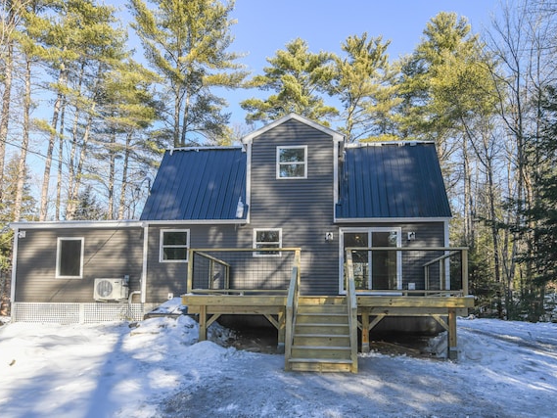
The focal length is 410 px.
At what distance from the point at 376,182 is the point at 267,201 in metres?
3.02

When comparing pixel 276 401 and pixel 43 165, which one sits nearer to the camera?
pixel 276 401

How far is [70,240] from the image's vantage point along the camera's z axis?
11.8 metres

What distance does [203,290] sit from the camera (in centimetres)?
757

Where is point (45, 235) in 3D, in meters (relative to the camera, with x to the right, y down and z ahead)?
(-6.75, 0.77, 11.87)

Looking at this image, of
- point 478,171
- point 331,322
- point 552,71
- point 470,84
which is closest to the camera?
point 331,322

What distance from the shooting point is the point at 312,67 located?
21926mm

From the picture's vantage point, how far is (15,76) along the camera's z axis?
15.7 meters

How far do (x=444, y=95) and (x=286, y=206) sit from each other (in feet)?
35.7

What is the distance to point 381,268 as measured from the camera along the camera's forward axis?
10.2 metres

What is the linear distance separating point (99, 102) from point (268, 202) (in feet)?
46.8

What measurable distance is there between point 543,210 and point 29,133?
1927 cm

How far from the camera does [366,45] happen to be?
2202 centimetres

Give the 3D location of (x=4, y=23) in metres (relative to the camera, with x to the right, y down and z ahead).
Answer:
(-9.83, -6.67, 14.72)

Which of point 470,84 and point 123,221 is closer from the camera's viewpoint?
point 123,221

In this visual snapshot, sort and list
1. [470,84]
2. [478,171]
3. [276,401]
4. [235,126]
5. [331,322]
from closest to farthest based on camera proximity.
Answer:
1. [276,401]
2. [331,322]
3. [470,84]
4. [478,171]
5. [235,126]

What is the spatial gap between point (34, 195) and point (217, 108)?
13.0 metres

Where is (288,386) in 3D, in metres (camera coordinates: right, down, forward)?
(0.12, 2.15, 4.92)

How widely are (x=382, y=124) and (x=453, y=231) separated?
25.1 ft

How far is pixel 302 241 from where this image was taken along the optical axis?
10.6 m

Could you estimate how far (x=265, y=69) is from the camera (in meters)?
22.0

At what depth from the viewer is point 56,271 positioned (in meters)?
11.8

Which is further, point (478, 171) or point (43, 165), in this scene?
point (478, 171)
